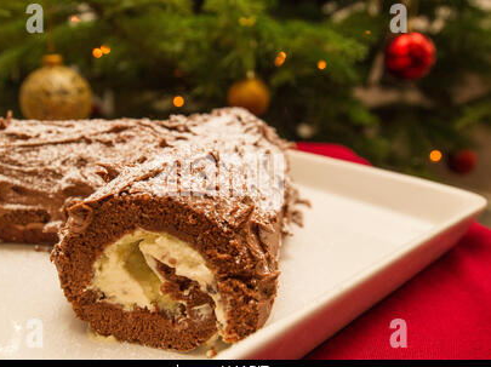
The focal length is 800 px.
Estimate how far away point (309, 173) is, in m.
0.715
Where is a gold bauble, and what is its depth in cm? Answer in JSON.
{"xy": [55, 92], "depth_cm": 69.6}
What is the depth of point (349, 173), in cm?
69.5
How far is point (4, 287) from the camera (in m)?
0.530
